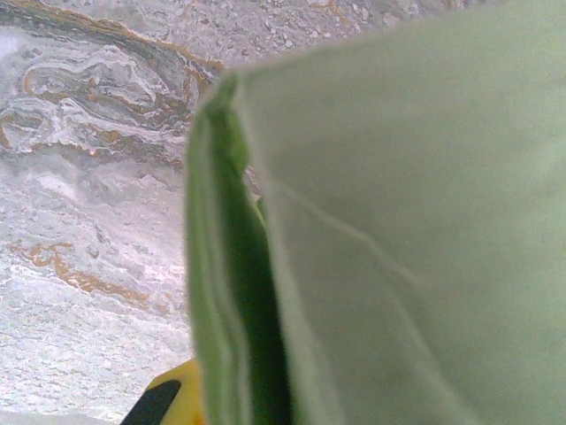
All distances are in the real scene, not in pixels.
The distance separating pixel (54, 367) and pixel (54, 287) is roughly 5 cm.
Between pixel (21, 168) and pixel (54, 367), the one that comes first in depth is pixel (21, 168).
The range from the camera to pixel (24, 358) is 19 cm.
